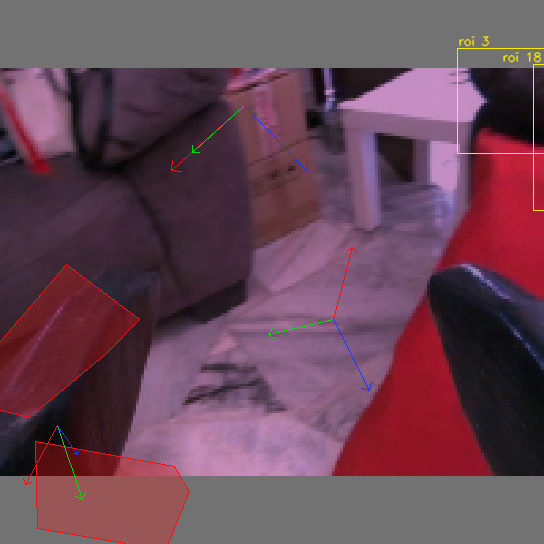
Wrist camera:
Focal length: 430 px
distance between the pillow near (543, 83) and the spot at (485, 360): 16.7 inches.
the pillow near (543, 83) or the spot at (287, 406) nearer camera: The pillow near (543, 83).
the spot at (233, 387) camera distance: 32.8 inches.
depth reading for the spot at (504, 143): 16.9 inches.
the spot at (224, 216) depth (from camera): 33.2 inches.
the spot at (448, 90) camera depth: 34.0 inches.
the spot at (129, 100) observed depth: 25.6 inches.
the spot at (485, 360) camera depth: 3.0 inches.
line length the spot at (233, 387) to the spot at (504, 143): 24.7 inches.
